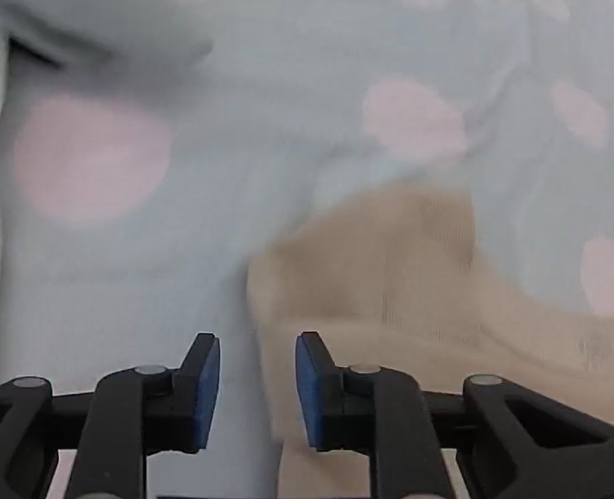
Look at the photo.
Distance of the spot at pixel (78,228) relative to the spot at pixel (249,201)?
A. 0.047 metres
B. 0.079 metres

B.

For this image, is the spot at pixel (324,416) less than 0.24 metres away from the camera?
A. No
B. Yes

B.

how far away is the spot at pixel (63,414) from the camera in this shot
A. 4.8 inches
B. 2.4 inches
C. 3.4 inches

C.

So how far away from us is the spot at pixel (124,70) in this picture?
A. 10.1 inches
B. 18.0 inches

A.

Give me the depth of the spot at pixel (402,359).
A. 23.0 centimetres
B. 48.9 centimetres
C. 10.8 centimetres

A.

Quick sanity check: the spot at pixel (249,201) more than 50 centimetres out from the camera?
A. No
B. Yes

A.

